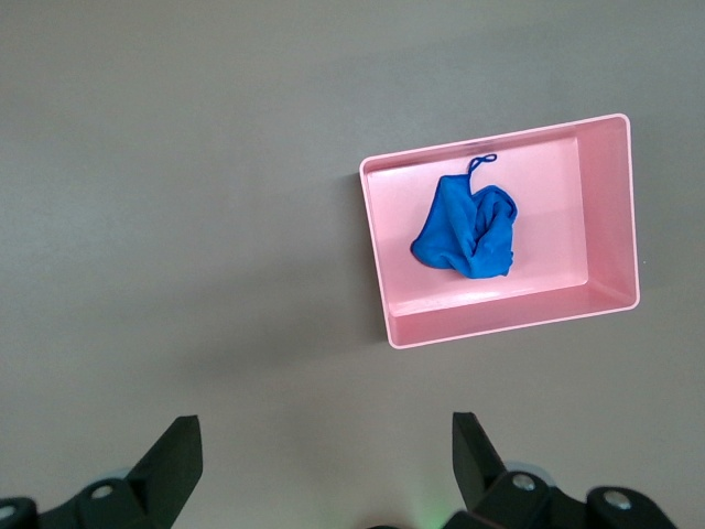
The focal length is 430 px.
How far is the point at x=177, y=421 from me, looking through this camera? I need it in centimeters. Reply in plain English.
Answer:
The point at x=177, y=421 lies at roughly 14.7 cm from the camera.
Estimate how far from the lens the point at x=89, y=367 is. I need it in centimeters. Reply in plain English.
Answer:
The point at x=89, y=367 appears at a camera distance of 65.2 cm.
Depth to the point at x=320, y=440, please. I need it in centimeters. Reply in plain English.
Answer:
The point at x=320, y=440 is at a depth of 67.7 cm.
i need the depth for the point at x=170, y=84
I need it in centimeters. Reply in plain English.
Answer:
The camera is separated from the point at x=170, y=84 by 57.8 cm.
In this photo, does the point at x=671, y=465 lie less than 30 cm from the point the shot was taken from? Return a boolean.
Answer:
False
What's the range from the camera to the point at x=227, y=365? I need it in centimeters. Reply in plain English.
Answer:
In camera coordinates, the point at x=227, y=365 has a depth of 65.3 cm.
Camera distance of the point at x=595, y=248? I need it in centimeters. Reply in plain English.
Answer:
The depth of the point at x=595, y=248 is 60.1 cm.
